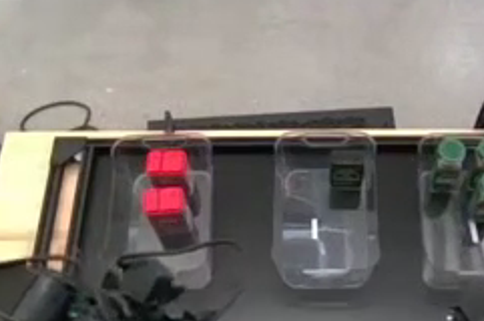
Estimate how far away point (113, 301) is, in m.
0.768
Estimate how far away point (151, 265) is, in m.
0.759
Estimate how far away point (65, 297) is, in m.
0.683
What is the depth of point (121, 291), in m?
0.775
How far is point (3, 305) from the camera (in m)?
0.661
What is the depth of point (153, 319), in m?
0.786
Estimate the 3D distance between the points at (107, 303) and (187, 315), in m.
0.097
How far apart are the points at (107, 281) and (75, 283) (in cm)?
13.8
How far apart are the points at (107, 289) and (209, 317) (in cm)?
14.0
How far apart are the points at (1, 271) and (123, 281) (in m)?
0.143
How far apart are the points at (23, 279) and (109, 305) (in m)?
0.113
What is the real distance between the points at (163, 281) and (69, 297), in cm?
11.5
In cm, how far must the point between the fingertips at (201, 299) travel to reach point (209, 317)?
4.2
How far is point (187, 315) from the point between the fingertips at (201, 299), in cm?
8.6
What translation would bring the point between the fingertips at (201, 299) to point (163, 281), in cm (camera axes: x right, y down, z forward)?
-2.5, -3.4, -11.6
